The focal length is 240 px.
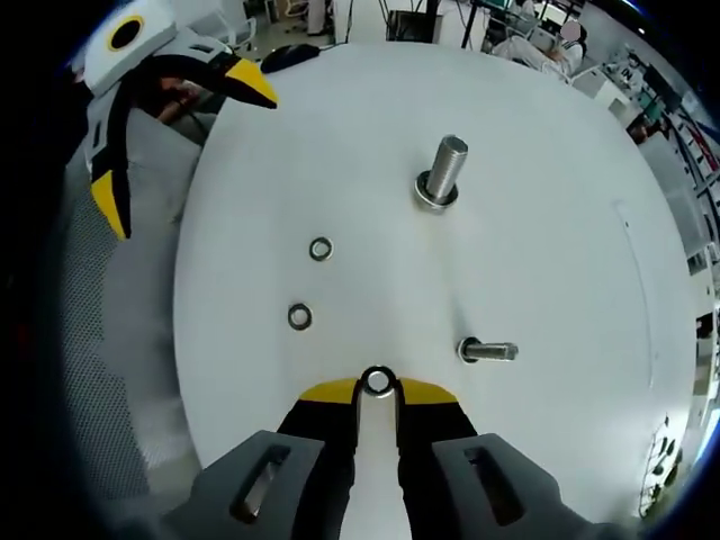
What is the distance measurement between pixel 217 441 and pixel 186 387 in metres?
0.054

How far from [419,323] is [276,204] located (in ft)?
0.495

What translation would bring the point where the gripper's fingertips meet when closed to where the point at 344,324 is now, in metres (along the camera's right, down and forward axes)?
(-0.020, -0.028, 0.035)

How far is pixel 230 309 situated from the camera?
0.535 feet

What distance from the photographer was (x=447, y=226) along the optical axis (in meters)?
0.181

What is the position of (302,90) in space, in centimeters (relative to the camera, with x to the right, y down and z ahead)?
(-9.1, -25.1, 24.4)

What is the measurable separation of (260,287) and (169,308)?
4.40 inches

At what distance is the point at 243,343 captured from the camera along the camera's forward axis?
156 millimetres

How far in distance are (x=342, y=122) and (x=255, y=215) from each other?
5.38 inches

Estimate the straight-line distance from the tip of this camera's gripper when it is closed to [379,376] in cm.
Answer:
0.6

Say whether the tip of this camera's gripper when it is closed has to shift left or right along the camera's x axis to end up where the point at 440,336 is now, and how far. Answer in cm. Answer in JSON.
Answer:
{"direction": "right", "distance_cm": 4.6}

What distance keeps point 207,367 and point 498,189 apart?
0.988ft

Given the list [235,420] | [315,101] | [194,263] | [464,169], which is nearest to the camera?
[235,420]

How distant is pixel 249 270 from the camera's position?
0.172 m

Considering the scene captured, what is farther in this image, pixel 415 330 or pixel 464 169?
pixel 464 169

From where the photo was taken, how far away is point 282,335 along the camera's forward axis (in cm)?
15.8

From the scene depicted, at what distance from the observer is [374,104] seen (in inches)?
9.00

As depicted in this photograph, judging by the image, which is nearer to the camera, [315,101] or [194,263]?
[194,263]

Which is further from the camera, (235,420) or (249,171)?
(249,171)

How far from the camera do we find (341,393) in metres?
0.088

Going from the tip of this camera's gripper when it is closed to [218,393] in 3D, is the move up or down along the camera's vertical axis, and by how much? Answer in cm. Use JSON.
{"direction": "down", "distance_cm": 3.1}

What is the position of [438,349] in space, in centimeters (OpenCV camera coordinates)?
(4.8, 5.1, 15.5)

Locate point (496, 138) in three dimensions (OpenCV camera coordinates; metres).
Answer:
(0.149, -0.159, 0.216)

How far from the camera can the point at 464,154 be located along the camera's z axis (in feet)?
0.412

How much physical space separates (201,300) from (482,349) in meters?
0.212

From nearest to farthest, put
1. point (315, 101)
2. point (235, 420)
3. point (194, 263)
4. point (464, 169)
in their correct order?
point (235, 420) → point (194, 263) → point (464, 169) → point (315, 101)

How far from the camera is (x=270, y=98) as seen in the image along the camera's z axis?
120 millimetres
